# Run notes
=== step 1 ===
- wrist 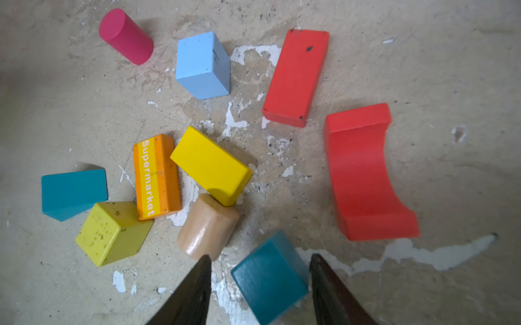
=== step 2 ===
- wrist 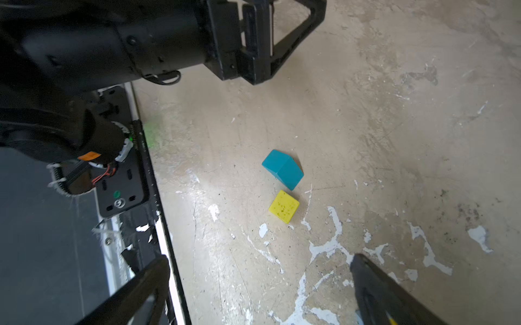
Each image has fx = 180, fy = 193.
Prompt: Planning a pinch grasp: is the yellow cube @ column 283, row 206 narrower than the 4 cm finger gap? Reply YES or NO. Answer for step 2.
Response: YES

